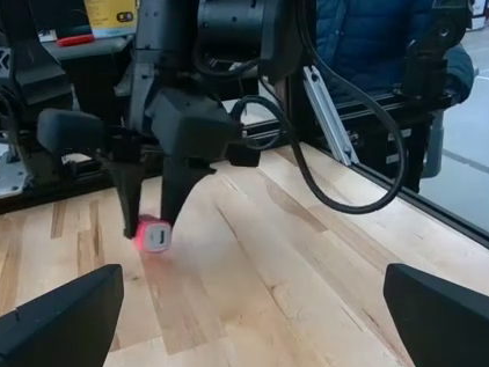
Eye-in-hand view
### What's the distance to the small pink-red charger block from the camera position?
33.5 cm

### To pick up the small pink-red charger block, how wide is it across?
3.2 cm

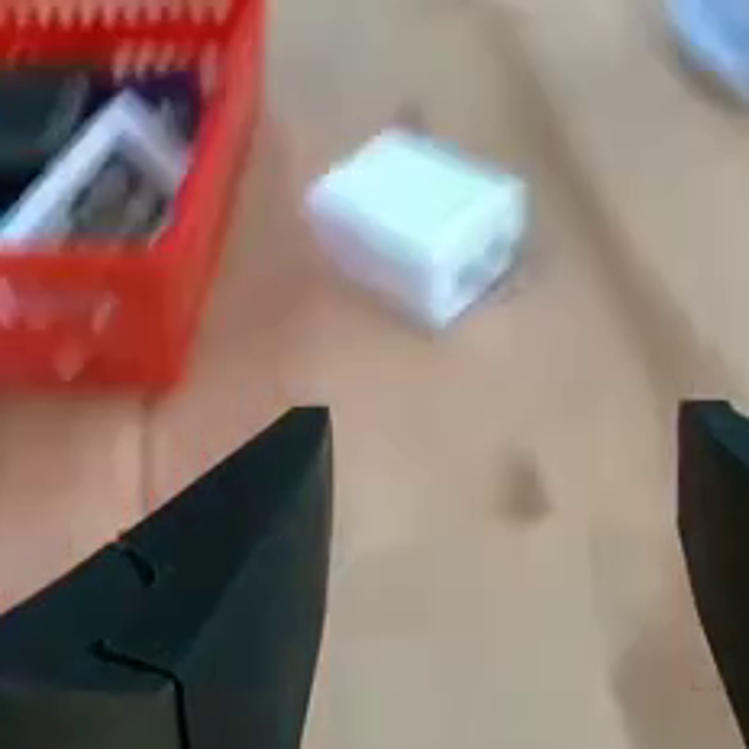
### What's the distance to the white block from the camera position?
26.2 cm

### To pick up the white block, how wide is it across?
5.3 cm

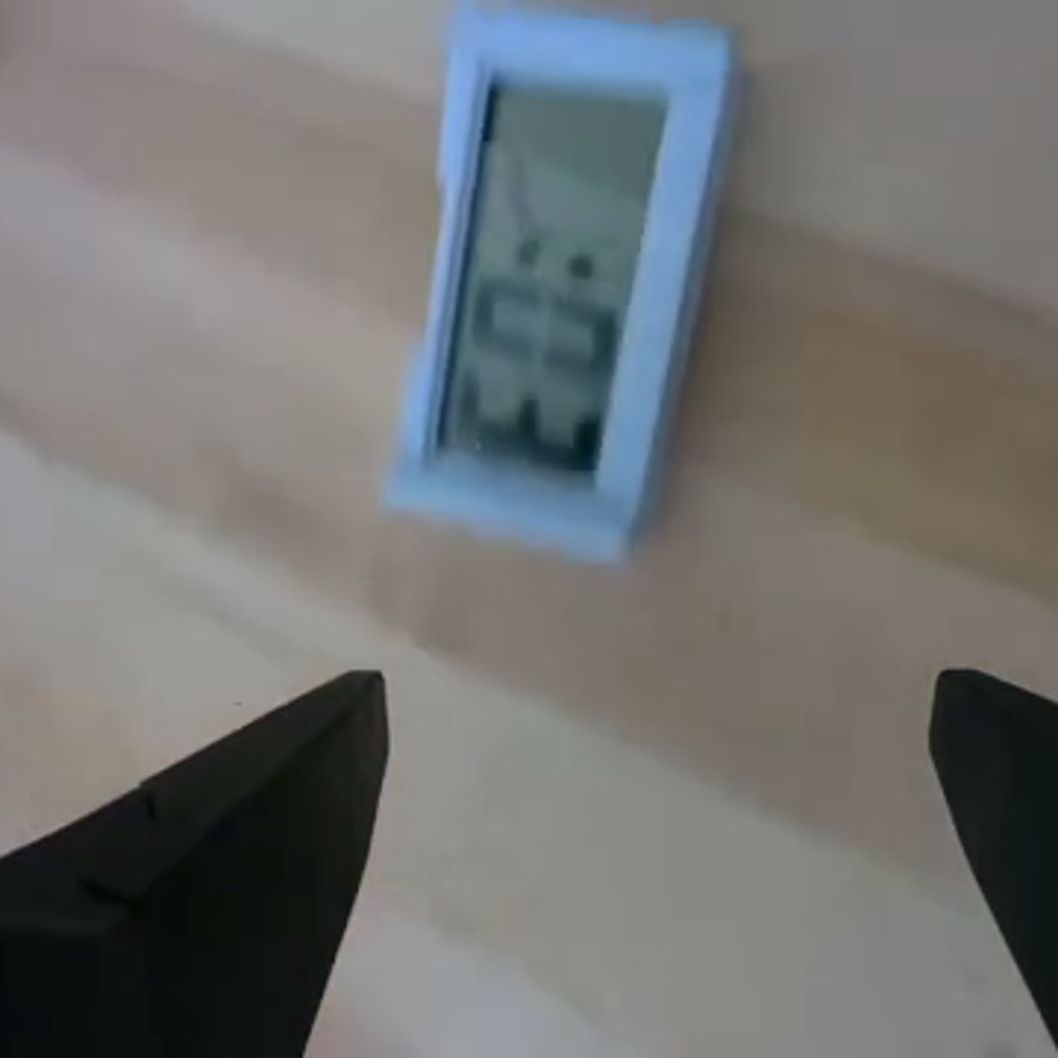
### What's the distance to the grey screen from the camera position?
11.2 cm

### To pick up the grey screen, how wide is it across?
2.0 cm

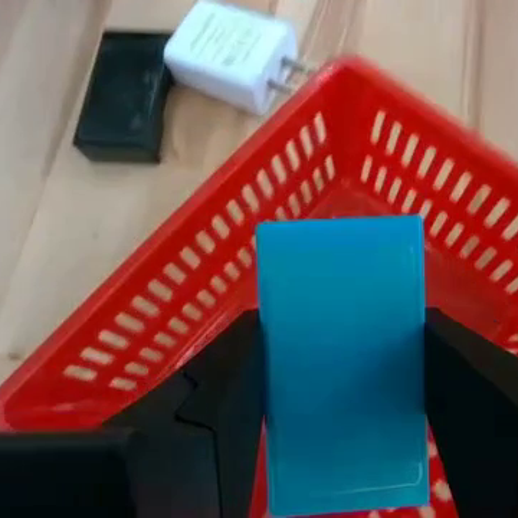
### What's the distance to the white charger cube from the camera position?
19.9 cm

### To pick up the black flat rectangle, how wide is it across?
3.6 cm

